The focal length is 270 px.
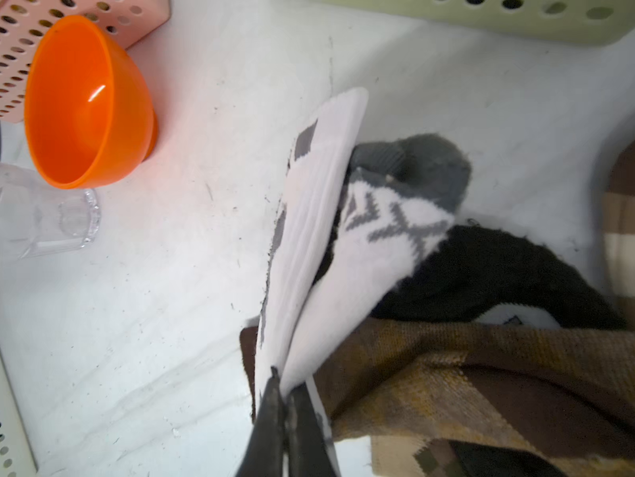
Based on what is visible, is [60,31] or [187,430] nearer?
[60,31]

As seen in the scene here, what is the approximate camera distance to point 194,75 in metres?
0.201

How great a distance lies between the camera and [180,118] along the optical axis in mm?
207

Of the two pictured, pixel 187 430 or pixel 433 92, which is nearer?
pixel 433 92

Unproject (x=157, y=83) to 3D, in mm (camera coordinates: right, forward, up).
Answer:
(-138, 213, 124)

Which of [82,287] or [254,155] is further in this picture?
[82,287]

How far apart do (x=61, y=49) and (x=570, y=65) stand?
31.5 centimetres

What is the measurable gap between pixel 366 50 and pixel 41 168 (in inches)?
9.73

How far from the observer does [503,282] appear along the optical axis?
0.140 m

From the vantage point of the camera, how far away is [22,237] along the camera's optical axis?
7.28 inches

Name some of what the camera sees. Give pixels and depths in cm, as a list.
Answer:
- brown plaid sock (451, 363): 12.5 cm
- black sock (493, 268): 14.1 cm

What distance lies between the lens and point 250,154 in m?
0.189

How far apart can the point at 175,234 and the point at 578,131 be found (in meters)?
0.255

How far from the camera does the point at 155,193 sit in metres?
0.219

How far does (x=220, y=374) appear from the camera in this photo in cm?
20.4

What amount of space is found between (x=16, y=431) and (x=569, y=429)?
0.543 m

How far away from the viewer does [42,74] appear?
0.182 m

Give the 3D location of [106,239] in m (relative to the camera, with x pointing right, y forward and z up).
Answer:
(-0.211, 0.241, -0.001)
